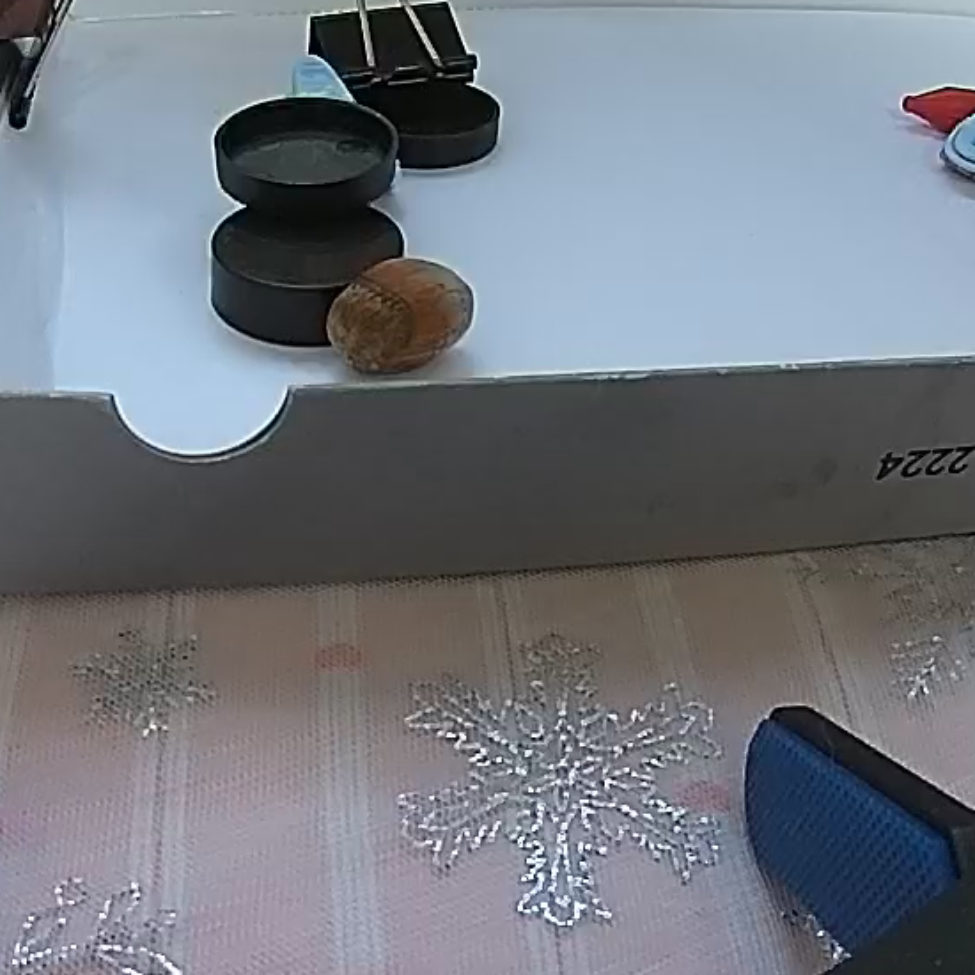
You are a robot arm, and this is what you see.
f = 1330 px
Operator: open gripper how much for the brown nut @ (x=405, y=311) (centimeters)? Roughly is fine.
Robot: Maybe 2 cm.
